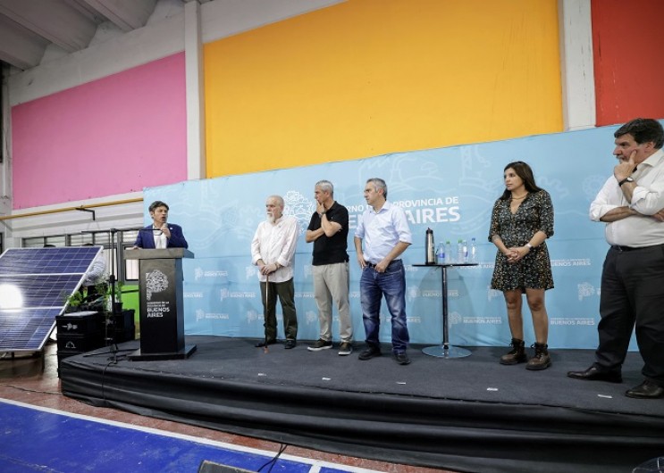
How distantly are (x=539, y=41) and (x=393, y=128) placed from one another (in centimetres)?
177

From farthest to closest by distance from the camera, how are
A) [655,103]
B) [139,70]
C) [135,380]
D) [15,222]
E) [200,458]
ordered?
[15,222]
[139,70]
[655,103]
[135,380]
[200,458]

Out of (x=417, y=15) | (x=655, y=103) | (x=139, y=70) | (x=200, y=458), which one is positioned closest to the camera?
(x=200, y=458)

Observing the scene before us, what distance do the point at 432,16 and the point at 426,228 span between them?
2684 mm

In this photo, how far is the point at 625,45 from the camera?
11.6 feet

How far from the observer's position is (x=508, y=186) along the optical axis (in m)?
2.54

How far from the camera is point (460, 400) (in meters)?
1.88

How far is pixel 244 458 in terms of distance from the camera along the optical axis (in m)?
1.96

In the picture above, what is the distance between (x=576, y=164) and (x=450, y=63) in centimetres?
189

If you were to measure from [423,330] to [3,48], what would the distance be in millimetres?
8820

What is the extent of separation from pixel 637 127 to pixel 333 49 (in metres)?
3.73

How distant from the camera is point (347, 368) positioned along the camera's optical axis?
2.56 metres

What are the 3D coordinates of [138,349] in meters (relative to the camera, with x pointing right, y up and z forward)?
(-1.83, -1.07, 3.24)

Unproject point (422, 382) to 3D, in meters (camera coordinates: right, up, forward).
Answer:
(0.57, -0.93, 2.18)

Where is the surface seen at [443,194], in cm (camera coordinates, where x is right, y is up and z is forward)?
(113, 43, 346)

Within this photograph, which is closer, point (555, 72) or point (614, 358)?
point (614, 358)

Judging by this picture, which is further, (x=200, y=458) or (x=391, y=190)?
(x=391, y=190)

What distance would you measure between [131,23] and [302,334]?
5909 millimetres

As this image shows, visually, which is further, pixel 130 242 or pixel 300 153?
pixel 130 242

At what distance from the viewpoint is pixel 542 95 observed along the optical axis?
376 centimetres

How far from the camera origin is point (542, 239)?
2.36 m

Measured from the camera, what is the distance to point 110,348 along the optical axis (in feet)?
11.1

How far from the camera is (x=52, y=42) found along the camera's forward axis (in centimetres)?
672
